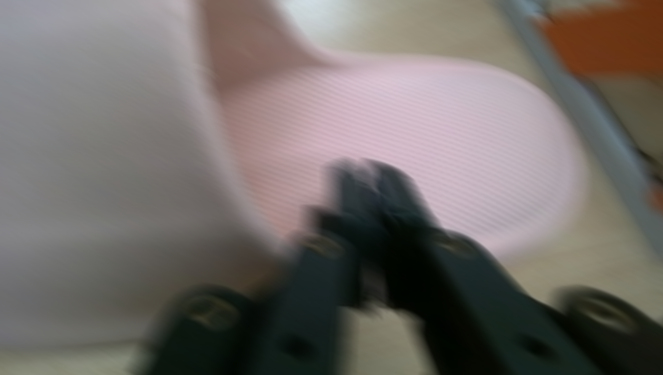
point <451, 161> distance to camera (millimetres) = 119
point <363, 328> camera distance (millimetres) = 124
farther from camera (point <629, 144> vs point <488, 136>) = point <629, 144>
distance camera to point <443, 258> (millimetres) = 68
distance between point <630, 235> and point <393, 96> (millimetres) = 135
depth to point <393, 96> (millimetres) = 132
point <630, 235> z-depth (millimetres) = 161
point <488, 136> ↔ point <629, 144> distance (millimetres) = 94
